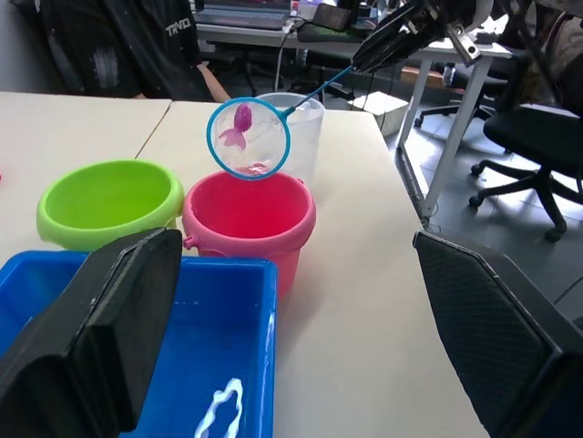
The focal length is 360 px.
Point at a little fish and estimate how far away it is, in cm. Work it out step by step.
Position in the image: (243, 120)
Edge pixels: (231, 145), (242, 104)
Apparent size = √((242 − 231)² + (145 − 104)²) = 42 px
Physical size ≈ 3.3 cm
Distance = focal length × physical size ÷ apparent size = 360 × 3.3 ÷ 42 = 28.3 cm
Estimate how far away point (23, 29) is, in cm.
81.0
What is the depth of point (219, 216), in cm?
31.2
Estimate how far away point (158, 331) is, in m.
0.08
